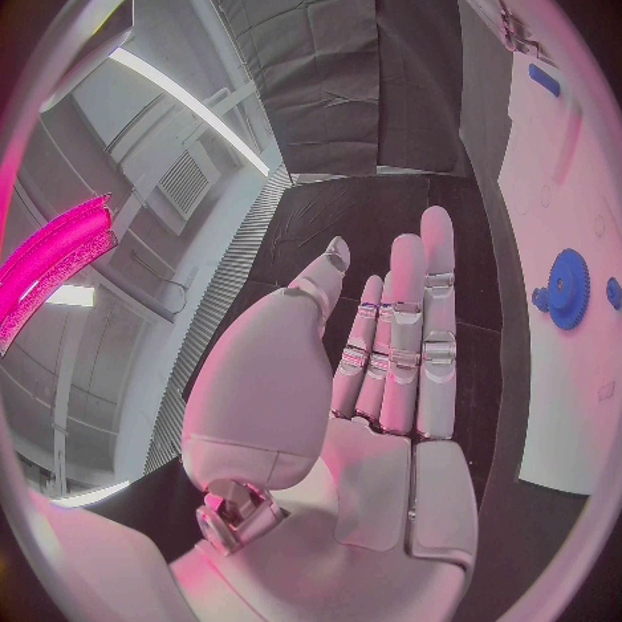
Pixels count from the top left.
**Which of point (468,410) or point (204,220) is the shorter distance from the camera? Tell me briefly.**
Between point (468,410) and point (204,220), the lens is nearest to point (468,410).

**Is point (381,161) at less than 200cm from the camera? Yes or no?**
yes

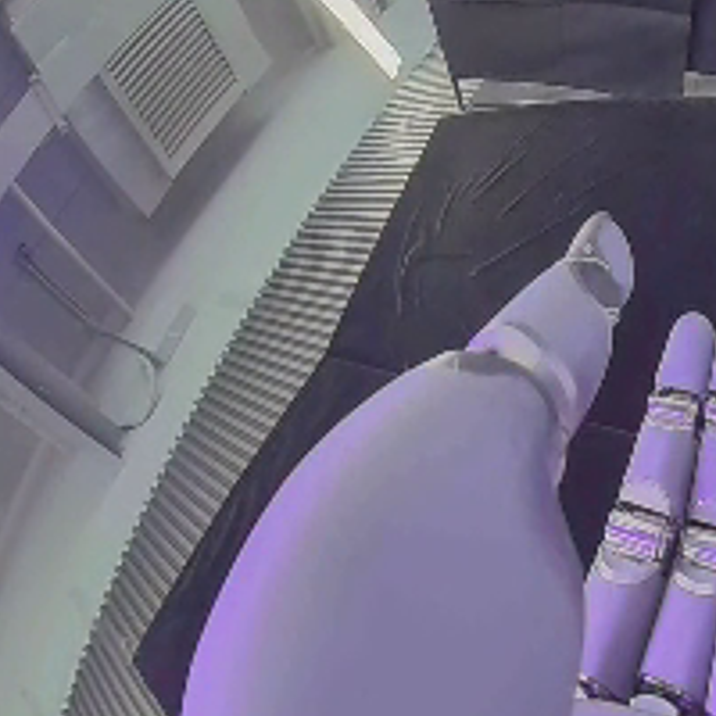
**Which of point (588,148) or point (180,377) is the shorter distance from the camera? Tell me briefly.**
Between point (588,148) and point (180,377), the lens is nearest to point (588,148).

**Is point (384,345) at less than 50cm from the camera? Yes or no?**
no

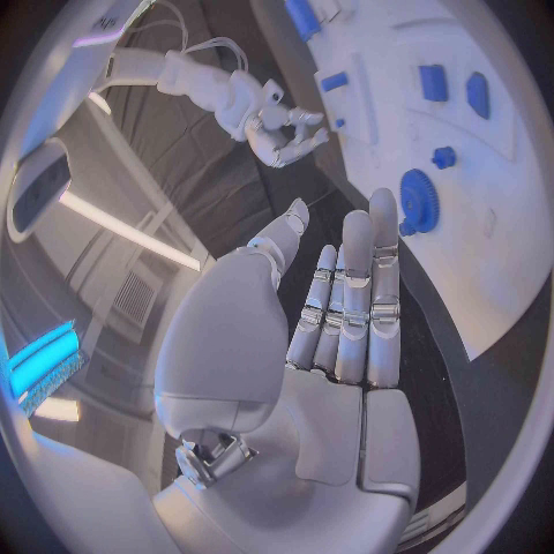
**Which of point (416,285) or point (144,347) is the shorter distance from the camera? Tell me briefly.**
Between point (416,285) and point (144,347), the lens is nearest to point (416,285).

**Is point (307,170) at less than 300cm from the camera? Yes or no?**
yes

